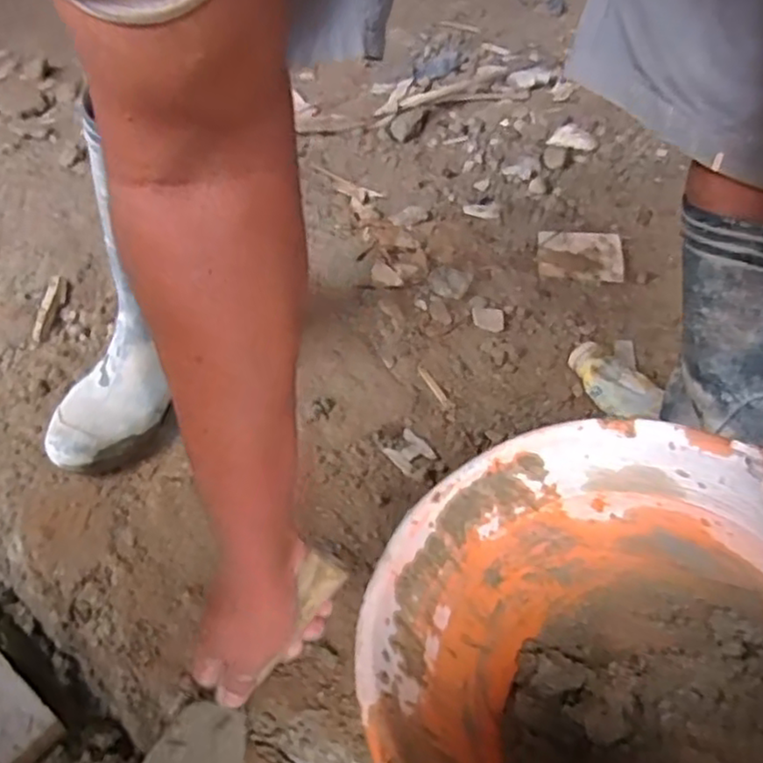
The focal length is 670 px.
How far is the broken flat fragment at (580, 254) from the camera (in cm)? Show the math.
Endpoints: (536, 255), (624, 259)
Real span ~ 12.5 cm
Span in pixels = sqrt((624 - 536)**2 + (259 - 255)**2) = 88 px
Depth = focal length * real span / span in pixels = 670 * 12.5 / 88 = 95.2 cm
